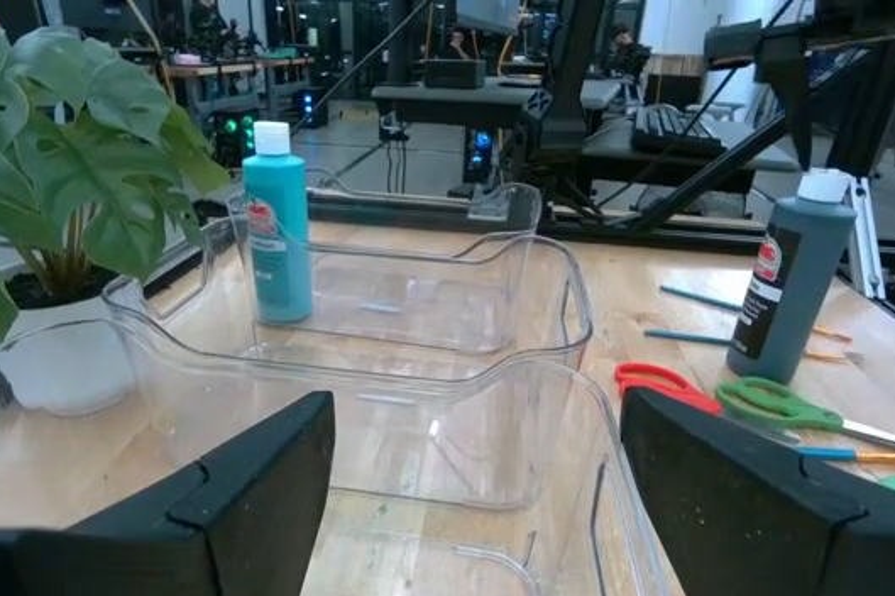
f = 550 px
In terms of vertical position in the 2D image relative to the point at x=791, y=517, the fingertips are further up.
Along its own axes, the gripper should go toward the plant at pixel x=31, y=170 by 184 mm to the left and 32 mm up.
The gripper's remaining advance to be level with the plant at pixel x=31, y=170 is 149 mm.
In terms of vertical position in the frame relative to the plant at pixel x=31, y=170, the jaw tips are further down.
